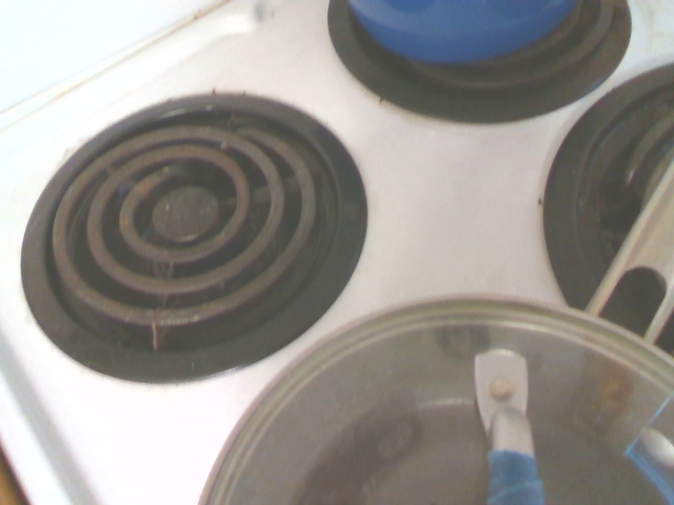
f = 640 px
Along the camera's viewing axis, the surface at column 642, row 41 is 0.381 m out.
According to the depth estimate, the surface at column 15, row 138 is 0.380 m from the camera.
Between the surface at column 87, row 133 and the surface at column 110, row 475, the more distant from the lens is the surface at column 87, row 133.
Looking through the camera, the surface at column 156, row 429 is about 0.286 m away.
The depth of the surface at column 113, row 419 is 0.290 m.
